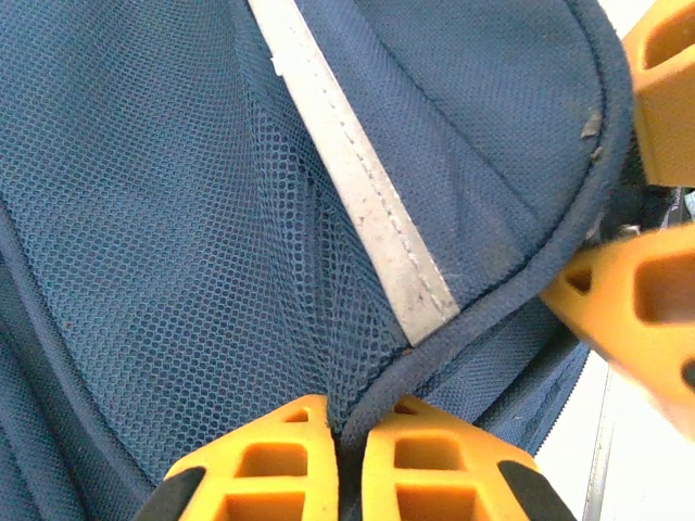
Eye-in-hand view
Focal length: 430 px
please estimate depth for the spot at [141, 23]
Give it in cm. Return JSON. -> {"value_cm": 14.0}
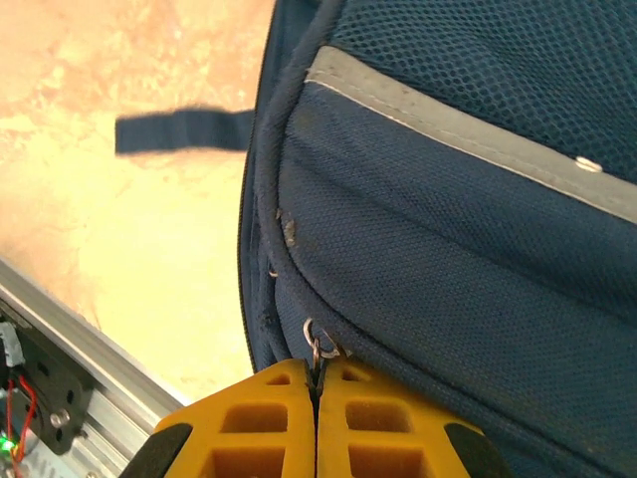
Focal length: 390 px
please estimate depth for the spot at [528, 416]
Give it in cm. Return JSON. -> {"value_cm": 7.4}
